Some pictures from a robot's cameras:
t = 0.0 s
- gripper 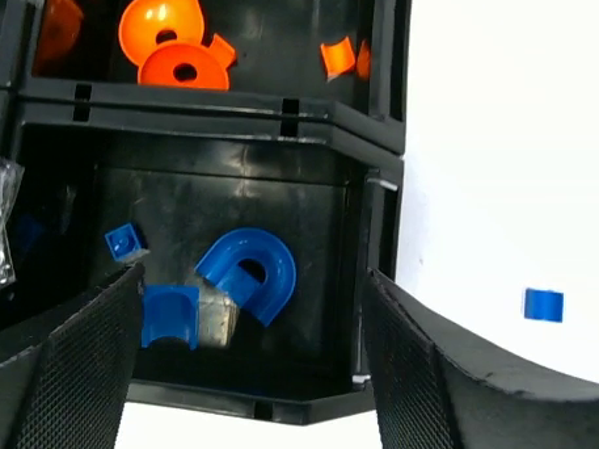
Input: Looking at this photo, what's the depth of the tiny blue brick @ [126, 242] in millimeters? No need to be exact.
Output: roughly 274 mm
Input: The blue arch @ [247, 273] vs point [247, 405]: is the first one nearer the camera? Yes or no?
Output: no
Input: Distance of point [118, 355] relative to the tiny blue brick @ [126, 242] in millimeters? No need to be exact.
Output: roughly 158 mm
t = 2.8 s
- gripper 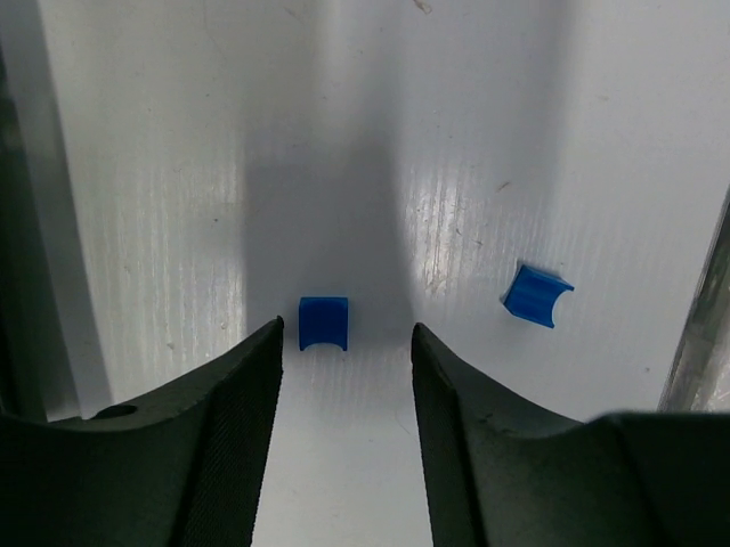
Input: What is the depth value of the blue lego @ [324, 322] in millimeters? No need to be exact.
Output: roughly 151 mm
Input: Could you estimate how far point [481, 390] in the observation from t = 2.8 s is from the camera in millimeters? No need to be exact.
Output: roughly 90 mm
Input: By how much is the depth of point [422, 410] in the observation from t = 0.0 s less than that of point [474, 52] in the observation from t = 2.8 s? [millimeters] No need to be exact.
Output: 37 mm
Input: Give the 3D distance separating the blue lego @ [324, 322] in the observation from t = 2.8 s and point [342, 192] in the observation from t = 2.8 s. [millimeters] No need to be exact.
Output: roughly 44 mm
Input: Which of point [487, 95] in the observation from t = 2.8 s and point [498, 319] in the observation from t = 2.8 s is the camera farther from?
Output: point [498, 319] in the observation from t = 2.8 s
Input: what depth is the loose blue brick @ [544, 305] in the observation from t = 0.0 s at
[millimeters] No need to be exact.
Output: roughly 277 mm
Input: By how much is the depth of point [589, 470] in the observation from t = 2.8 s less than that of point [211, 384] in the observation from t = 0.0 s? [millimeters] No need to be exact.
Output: 172 mm
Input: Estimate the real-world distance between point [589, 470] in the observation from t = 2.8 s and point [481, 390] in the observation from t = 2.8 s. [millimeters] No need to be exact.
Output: roughly 52 mm
